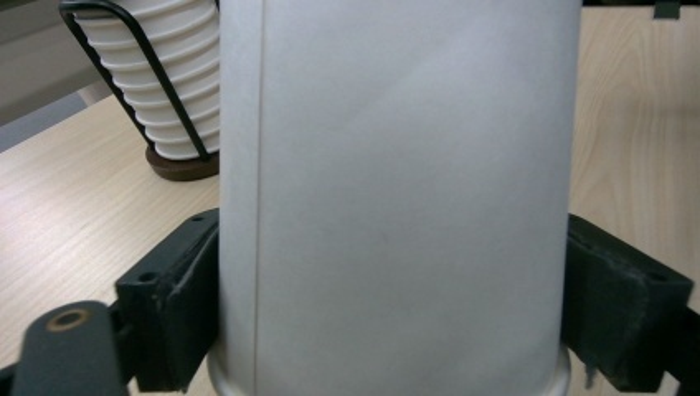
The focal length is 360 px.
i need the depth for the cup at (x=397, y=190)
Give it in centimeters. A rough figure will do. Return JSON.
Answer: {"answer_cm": 5}
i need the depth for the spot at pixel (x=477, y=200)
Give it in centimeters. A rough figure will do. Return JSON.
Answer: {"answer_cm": 6}
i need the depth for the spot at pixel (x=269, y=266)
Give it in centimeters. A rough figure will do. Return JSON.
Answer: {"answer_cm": 6}
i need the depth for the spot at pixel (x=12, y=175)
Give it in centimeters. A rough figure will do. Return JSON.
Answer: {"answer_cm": 34}
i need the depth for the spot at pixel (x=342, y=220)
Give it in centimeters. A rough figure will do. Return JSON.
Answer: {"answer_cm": 6}
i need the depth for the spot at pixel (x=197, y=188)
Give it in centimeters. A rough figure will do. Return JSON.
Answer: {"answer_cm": 27}
